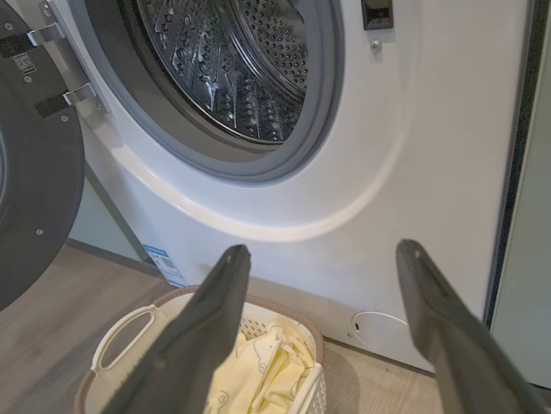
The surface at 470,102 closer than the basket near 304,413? Yes
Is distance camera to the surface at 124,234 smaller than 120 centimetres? Yes
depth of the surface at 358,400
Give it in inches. Approx. 19.5 inches
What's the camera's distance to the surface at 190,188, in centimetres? Approx. 52.0 centimetres
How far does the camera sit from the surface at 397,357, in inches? Approx. 19.3 inches
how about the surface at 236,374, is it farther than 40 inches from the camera No
